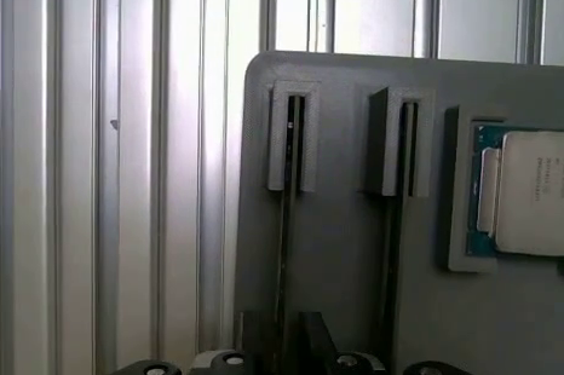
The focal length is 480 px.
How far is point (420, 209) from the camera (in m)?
0.173
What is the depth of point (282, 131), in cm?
15.0
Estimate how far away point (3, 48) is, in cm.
18.0
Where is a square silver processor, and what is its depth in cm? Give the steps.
Position in the image: (554, 173)
Opposite edges: (548, 256), (558, 132)
Apparent size = √((558 - 548)² + (256 - 132)²) = 124 px
True size ≈ 4.2 cm
Distance from the camera = focal length × true size / apparent size = 480 × 4.2 / 124 = 16.3 cm
